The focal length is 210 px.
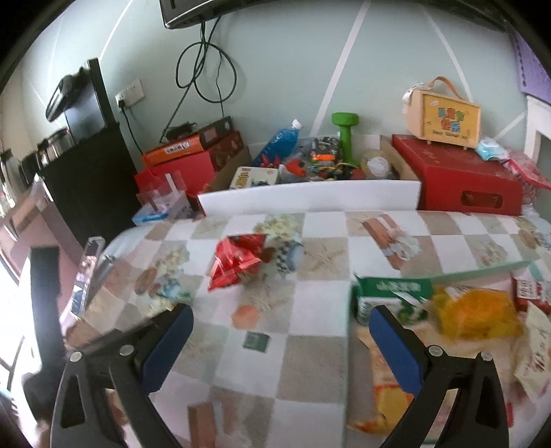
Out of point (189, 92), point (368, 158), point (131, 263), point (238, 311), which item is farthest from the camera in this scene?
point (189, 92)

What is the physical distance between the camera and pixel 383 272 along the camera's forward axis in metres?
0.224

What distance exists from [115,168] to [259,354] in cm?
65.9

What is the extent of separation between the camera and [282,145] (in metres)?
0.528

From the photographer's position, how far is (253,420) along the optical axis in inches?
5.29

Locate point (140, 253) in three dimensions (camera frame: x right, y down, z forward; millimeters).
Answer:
(-253, 19, 328)

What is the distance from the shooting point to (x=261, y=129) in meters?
0.582

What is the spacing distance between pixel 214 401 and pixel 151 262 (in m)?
0.253

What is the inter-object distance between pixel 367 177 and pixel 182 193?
0.460 m

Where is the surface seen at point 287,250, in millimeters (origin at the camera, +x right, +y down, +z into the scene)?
(10, 9, 278)

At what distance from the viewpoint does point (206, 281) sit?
0.876ft

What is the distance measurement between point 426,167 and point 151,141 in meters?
0.884

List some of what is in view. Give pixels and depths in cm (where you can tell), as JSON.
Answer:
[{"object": "green packet", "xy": [396, 293], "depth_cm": 15.7}, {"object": "green dumbbell", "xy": [344, 138], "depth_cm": 50.0}, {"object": "small dark green sachet", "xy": [256, 341], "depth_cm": 19.5}, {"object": "yellow packet", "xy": [479, 310]}, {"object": "pale box", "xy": [349, 345], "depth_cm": 16.7}]

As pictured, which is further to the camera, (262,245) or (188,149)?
(188,149)

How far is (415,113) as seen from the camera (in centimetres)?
38.1

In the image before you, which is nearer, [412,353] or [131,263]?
[412,353]

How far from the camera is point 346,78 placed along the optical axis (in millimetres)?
424

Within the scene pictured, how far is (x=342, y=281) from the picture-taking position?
0.229m
